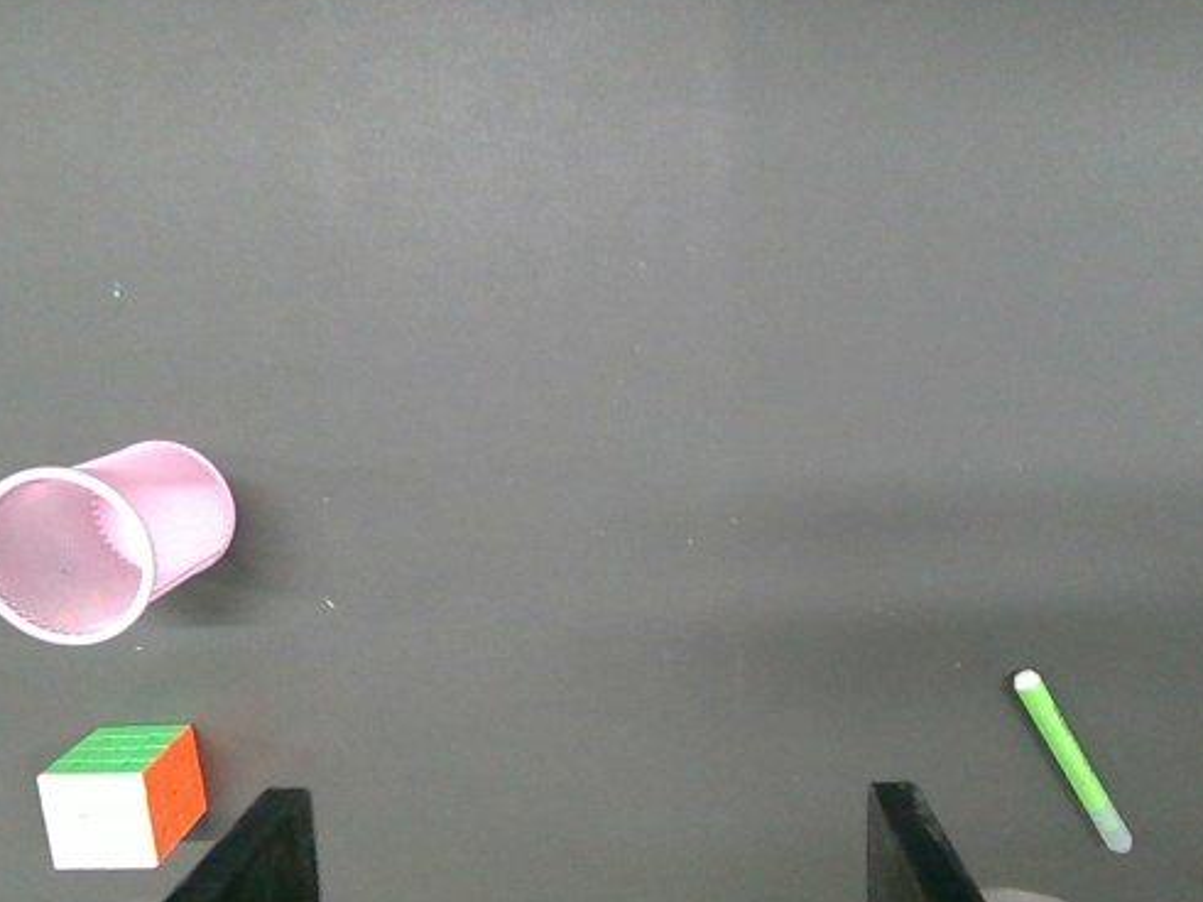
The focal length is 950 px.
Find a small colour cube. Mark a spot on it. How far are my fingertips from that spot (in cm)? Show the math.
Where the fingertips would meet: at (594, 847), depth ≈ 16.4 cm
Small colour cube: at (123, 792), depth ≈ 52.5 cm
Forward = object depth - fingertip depth = 52.5 - 16.4 = 36.1 cm
Right of the fingertips ≈ -28.5 cm
Down from the fingertips ≈ 10.7 cm
Distance = sqrt(forward^2 + right^2 + down^2) = sqrt(36.1^2 + (-28.5)^2 + 10.7^2) = 47.2 cm
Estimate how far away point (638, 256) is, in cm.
51.0
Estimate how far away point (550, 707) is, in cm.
57.3
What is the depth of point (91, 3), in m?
0.488
